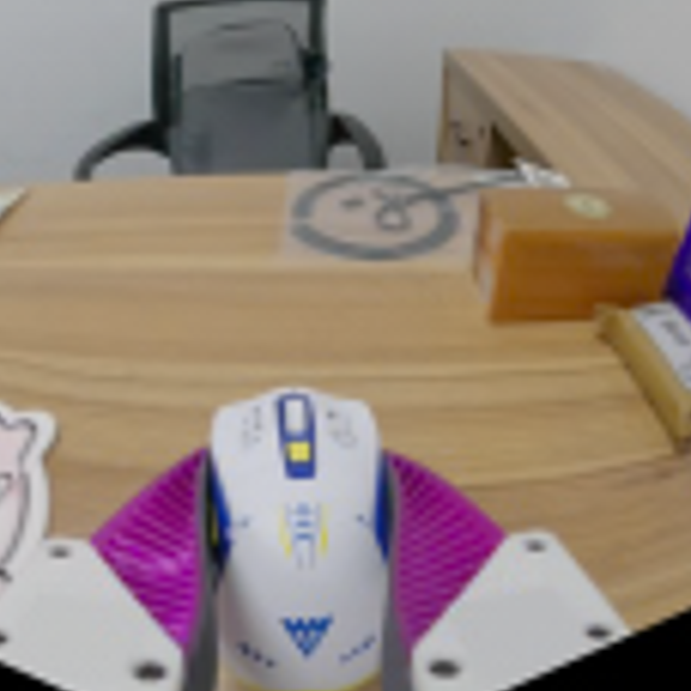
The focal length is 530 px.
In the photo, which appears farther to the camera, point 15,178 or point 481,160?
point 15,178

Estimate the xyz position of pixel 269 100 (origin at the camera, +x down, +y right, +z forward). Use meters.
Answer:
(-0.504, -0.151, 1.005)

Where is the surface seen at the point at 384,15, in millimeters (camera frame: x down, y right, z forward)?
(-966, 141, 1355)

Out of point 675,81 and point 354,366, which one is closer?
point 354,366

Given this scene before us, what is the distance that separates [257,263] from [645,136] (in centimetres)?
67.9

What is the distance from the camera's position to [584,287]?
357 millimetres

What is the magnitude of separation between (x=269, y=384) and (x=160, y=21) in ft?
3.702

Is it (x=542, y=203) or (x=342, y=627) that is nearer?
(x=342, y=627)

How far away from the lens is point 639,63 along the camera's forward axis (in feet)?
3.322

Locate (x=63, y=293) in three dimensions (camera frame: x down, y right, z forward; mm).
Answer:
(-36, -230, 392)

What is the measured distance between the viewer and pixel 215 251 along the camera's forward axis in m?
0.442

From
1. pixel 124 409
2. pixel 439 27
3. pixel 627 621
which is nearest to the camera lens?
pixel 627 621

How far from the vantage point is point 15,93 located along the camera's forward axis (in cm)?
142.3

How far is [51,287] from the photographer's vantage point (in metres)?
0.399

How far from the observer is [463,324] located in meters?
0.375

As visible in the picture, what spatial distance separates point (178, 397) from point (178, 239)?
0.198 m

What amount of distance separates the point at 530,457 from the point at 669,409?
9.8cm

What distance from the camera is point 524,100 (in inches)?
32.12

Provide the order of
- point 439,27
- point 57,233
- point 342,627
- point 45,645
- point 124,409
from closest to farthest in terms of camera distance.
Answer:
point 45,645 → point 342,627 → point 124,409 → point 57,233 → point 439,27

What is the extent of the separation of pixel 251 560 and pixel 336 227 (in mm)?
382

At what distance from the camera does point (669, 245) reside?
338 millimetres

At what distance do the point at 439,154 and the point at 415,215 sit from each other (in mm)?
896

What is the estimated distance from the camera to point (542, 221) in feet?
1.097
